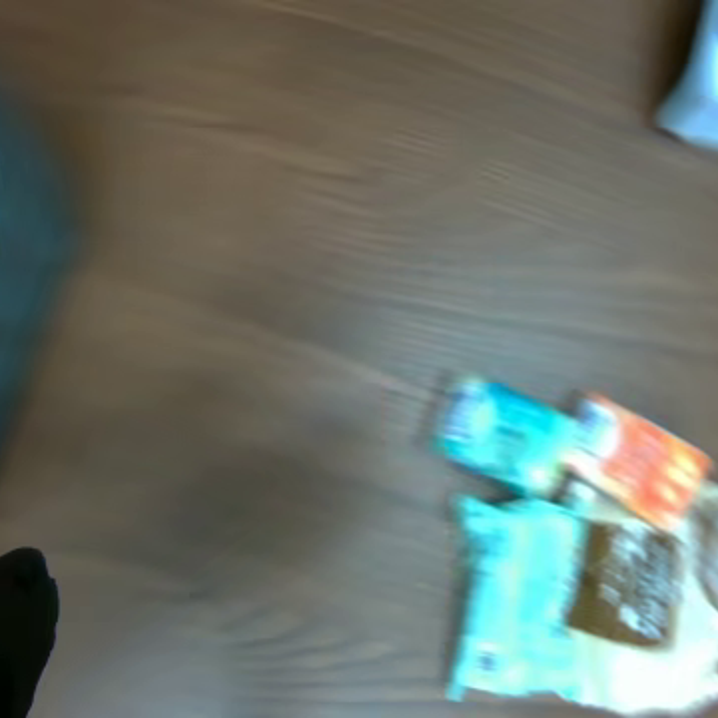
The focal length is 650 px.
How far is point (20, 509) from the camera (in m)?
0.394
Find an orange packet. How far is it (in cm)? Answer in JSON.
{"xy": [631, 457], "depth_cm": 39.2}
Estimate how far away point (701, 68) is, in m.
0.387
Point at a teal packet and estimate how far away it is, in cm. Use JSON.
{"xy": [507, 435], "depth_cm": 38.4}
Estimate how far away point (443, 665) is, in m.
0.407
